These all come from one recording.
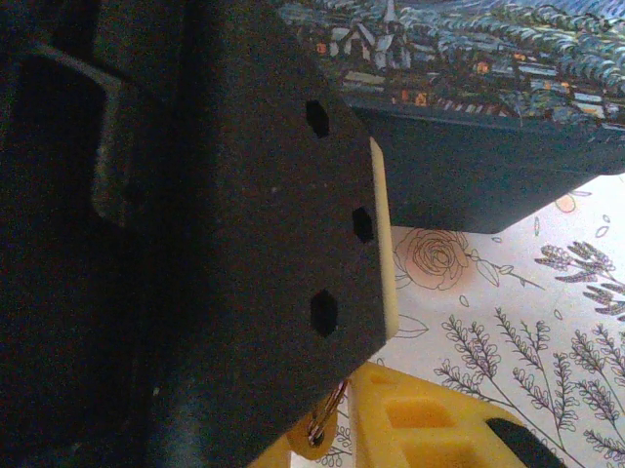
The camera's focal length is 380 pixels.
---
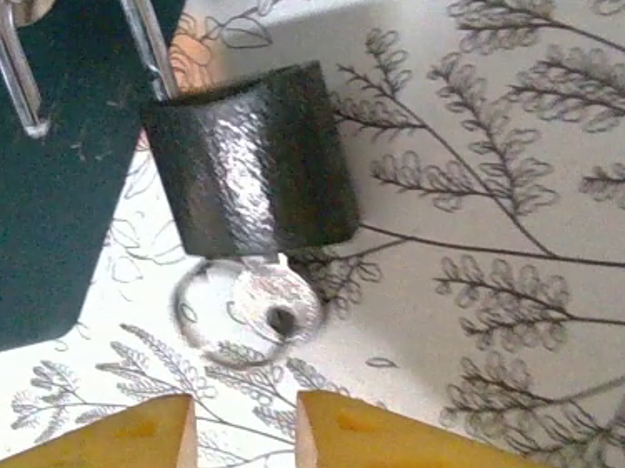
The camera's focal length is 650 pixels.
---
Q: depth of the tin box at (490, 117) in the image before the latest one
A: 86 millimetres
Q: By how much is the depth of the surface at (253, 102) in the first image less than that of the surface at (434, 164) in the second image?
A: 56 millimetres
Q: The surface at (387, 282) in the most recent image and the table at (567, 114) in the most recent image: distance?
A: 37 millimetres
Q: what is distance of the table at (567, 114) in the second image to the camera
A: 92 millimetres
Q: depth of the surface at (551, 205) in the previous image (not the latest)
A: 160 millimetres
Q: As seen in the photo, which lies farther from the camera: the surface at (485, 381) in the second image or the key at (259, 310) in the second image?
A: The key at (259, 310) in the second image
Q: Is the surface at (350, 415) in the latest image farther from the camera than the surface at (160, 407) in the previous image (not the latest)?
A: Yes
